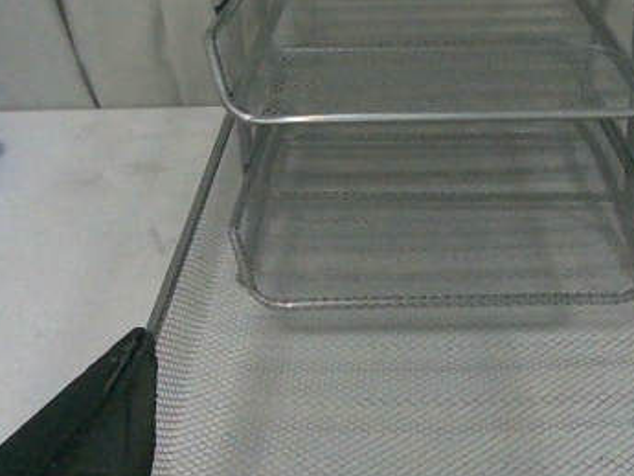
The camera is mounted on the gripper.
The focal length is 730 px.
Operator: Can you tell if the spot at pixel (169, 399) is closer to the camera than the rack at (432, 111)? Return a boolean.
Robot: True
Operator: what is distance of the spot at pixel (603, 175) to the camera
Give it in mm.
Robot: 592 millimetres.
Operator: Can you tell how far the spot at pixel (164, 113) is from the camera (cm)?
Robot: 73.4 centimetres.
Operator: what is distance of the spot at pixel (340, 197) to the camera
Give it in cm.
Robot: 59.5 centimetres.
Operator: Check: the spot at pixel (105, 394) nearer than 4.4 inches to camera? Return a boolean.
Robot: True
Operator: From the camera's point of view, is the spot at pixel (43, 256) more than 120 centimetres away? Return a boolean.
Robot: False
